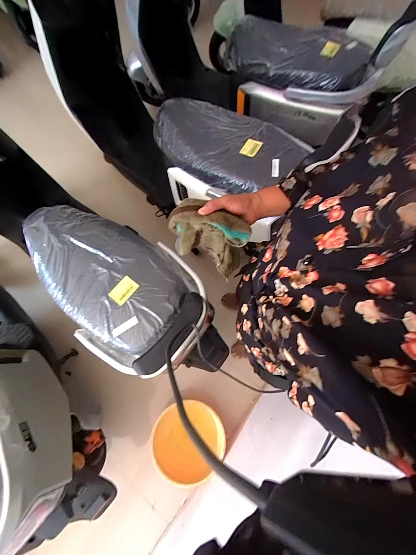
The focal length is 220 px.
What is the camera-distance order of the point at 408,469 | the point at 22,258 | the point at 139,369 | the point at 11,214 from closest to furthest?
the point at 408,469
the point at 139,369
the point at 11,214
the point at 22,258

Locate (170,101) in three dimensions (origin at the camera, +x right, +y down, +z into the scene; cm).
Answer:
(-17.1, -79.2, 97.7)

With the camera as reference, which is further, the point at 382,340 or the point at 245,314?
the point at 245,314

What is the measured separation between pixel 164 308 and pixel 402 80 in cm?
205.6

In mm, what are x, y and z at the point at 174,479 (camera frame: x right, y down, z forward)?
(-166, 1012, 1085)

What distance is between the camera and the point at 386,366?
6.17 inches

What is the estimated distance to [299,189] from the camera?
40.9 centimetres

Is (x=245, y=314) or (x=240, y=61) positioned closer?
(x=245, y=314)

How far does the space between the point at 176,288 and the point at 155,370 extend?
26.0 centimetres

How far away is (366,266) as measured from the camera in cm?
19.4

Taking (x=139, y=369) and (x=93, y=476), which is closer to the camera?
(x=139, y=369)

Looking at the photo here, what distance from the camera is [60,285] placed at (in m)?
0.698

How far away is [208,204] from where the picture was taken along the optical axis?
41.4 centimetres

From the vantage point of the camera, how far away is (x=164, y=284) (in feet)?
2.086

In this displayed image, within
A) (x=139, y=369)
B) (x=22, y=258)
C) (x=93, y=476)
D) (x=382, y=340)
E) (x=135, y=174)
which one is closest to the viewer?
(x=382, y=340)

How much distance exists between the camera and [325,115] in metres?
1.030

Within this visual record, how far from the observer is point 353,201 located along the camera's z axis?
228 mm

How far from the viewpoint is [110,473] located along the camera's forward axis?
129.0 cm

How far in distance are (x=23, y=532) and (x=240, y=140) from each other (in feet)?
4.571

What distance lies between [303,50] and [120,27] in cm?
91.7

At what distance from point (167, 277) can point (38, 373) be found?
2.541 ft

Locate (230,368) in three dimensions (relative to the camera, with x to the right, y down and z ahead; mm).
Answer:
(139, 552, 1313)

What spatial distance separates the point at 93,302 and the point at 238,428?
114.6 centimetres
